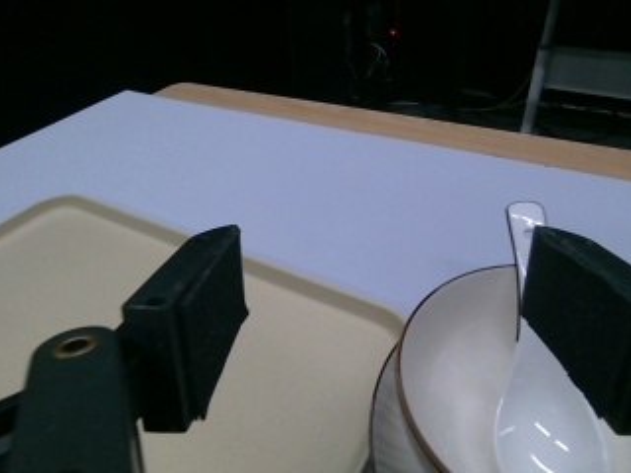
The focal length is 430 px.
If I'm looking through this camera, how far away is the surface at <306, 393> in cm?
23.7 centimetres
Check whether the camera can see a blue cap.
No
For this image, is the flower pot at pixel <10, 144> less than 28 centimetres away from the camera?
No flower pot visible
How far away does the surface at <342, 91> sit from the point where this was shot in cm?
152.9 centimetres
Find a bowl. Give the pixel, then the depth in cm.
<462, 377>, 18.9 centimetres
